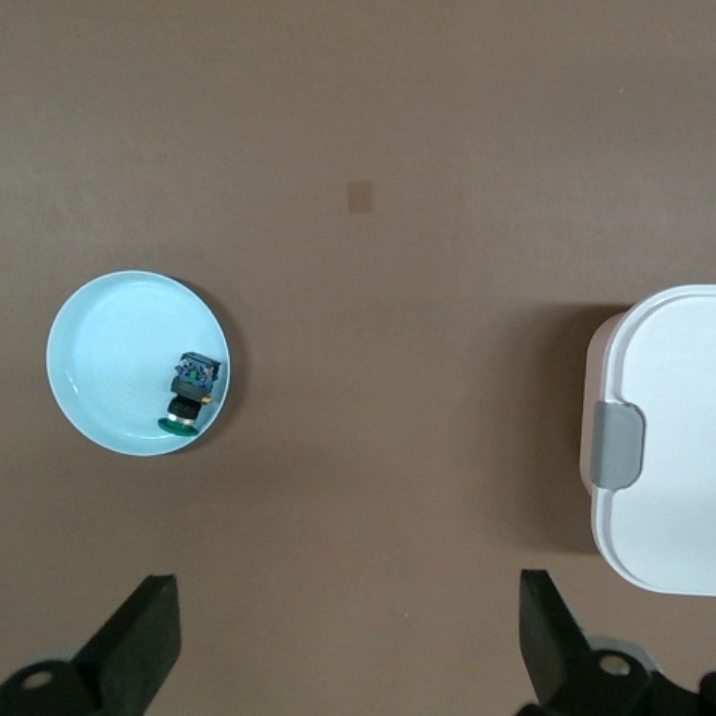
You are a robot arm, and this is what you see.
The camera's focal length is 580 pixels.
[INFO] width of the light blue plate located at 121,334: 0.181 m
[INFO] the light blue plate located at 121,334 observed depth: 0.583 m
